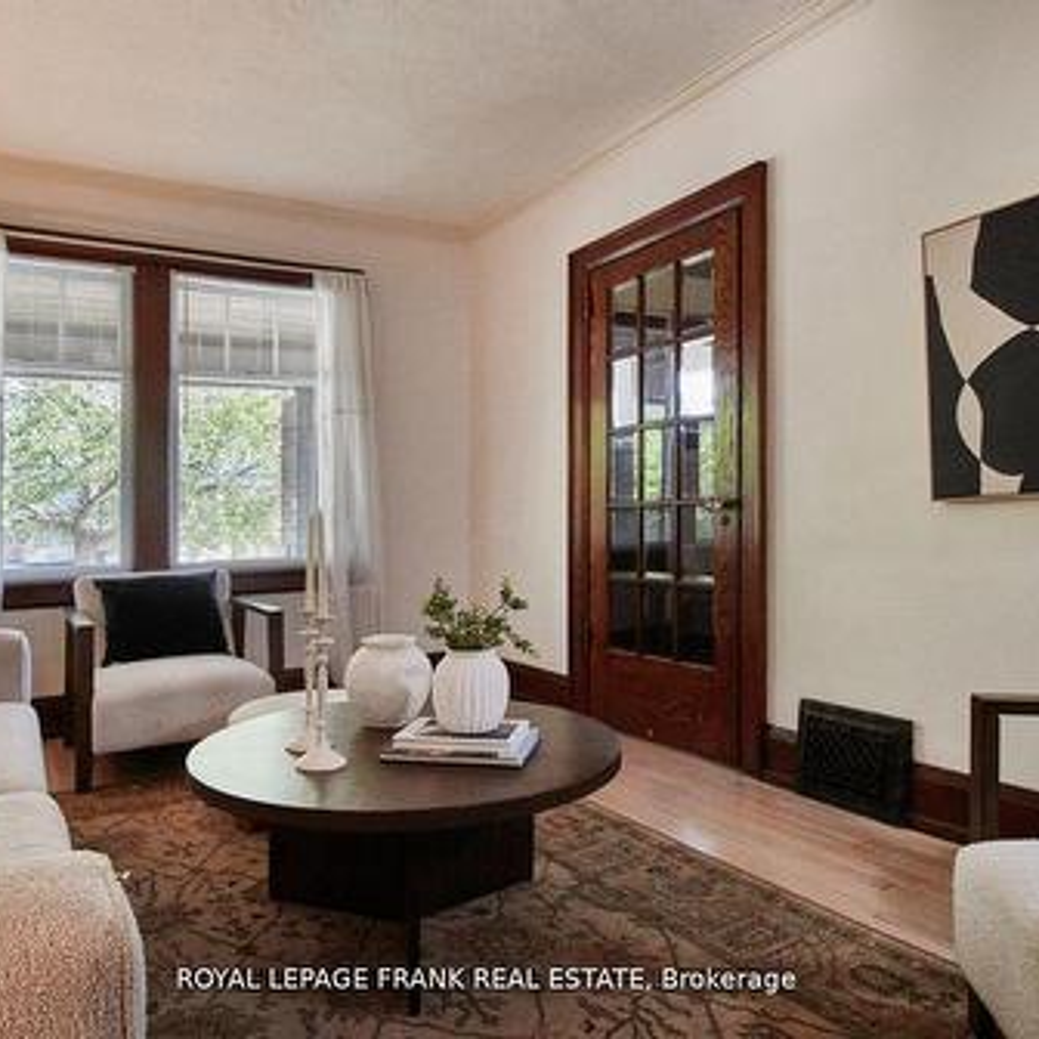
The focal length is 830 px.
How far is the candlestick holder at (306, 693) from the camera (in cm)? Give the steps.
Edge pixels: (312, 602), (295, 756)
Real size ~ 34.2 cm
Size in the image = sqrt((312 - 295)**2 + (756 - 602)**2) = 155 px
Depth = focal length * real size / size in the image = 830 * 34.2 / 155 = 183.1 cm
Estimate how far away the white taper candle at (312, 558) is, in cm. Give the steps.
Edge pixels: (316, 512), (312, 618)
Real size ~ 21.8 cm
Size in the image = sqrt((316 - 312)**2 + (618 - 512)**2) = 106 px
Depth = focal length * real size / size in the image = 830 * 21.8 / 106 = 170.7 cm
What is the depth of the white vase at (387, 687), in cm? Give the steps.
Edge pixels: (389, 633), (389, 729)
Real size ~ 24.5 cm
Size in the image = 729 - 633 = 96 px
Depth = focal length * real size / size in the image = 830 * 24.5 / 96 = 211.8 cm
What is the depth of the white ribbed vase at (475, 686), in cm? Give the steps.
Edge pixels: (470, 649), (470, 734)
Real size ~ 19.7 cm
Size in the image = 734 - 649 = 85 px
Depth = focal length * real size / size in the image = 830 * 19.7 / 85 = 192.4 cm
